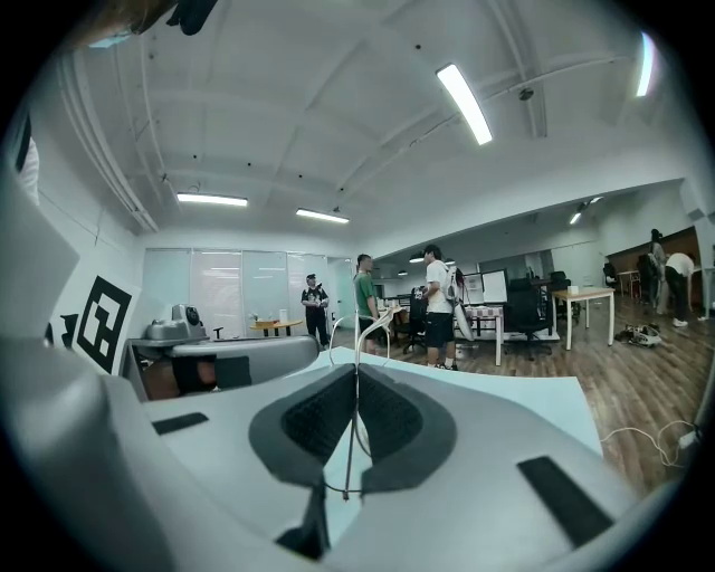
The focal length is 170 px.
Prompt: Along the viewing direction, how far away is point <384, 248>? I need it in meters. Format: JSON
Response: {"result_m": 4.40}

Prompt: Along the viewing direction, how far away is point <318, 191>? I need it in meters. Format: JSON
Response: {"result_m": 3.54}

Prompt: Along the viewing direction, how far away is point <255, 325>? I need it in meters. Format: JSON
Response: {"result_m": 2.56}

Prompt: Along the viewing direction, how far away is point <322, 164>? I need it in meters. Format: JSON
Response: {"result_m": 2.91}

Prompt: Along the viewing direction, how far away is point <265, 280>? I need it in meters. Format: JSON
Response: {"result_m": 3.65}

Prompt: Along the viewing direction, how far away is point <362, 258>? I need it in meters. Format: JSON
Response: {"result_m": 2.40}

